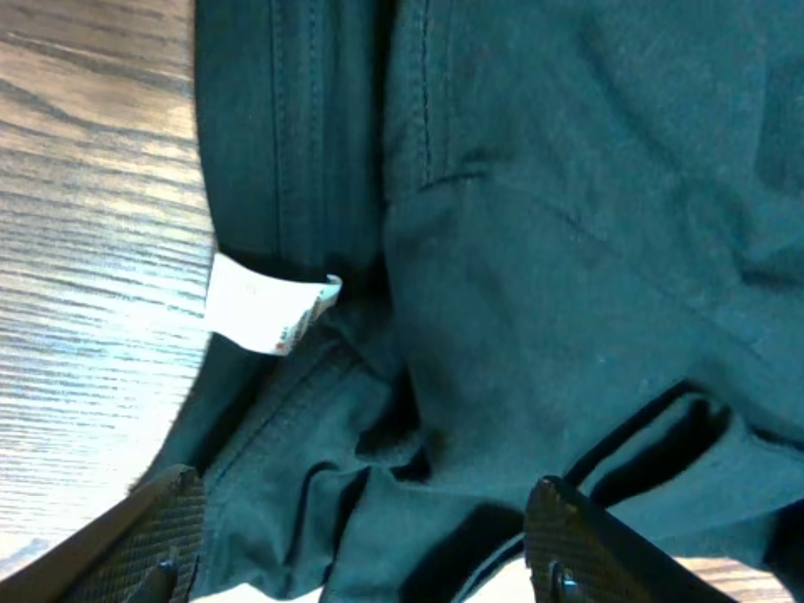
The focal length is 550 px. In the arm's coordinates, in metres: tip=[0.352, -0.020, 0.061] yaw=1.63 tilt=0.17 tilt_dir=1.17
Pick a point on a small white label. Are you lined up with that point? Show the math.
Small white label: pixel (263, 309)
Spot straight below the gripper: (330, 308)
Error right in the image ≈ -0.018 m
Error up in the image ≈ 0.001 m
Image right, in the arm's axes = (cos(yaw), sin(yaw)) = (cos(1.63), sin(1.63)) = (-0.059, 0.998)
Image up, in the arm's axes = (-sin(yaw), cos(yaw)) = (-0.998, -0.059)
Move = error right × image right + error up × image up = -0.018 × (-0.059, 0.998) + 0.001 × (-0.998, -0.059) = (0.000, -0.018) m
New position = tip + move = (0.352, -0.020) + (0.000, -0.018) = (0.352, -0.038) m
Length of the move = √(0.000² + (-0.018)²) = 0.018 m
Lined up (within 0.02 m)? 0.018 < 0.02, so yes
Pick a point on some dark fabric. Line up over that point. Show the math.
Dark fabric: pixel (585, 178)
Spot straight below the gripper: (330, 308)
Error right in the image ≈ 0.067 m
Error up in the image ≈ 0.035 m
Image right, in the arm's axes = (cos(yaw), sin(yaw)) = (cos(1.63), sin(1.63)) = (-0.059, 0.998)
Image up, in the arm's axes = (-sin(yaw), cos(yaw)) = (-0.998, -0.059)
Move = error right × image right + error up × image up = 0.067 × (-0.059, 0.998) + 0.035 × (-0.998, -0.059) = (-0.039, 0.065) m
New position = tip + move = (0.352, -0.020) + (-0.039, 0.065) = (0.313, 0.045) m
Length of the move = √((-0.039)² + 0.065²) = 0.076 m
Lined up already (within 0.02 m)? 0.076 ≥ 0.02, so no
